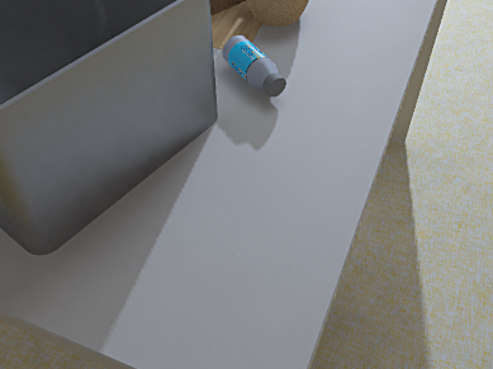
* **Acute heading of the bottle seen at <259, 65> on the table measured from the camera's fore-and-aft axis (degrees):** 32
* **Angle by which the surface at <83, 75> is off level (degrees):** 90
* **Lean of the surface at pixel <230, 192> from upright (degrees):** 90
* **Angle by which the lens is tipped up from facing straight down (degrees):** 41
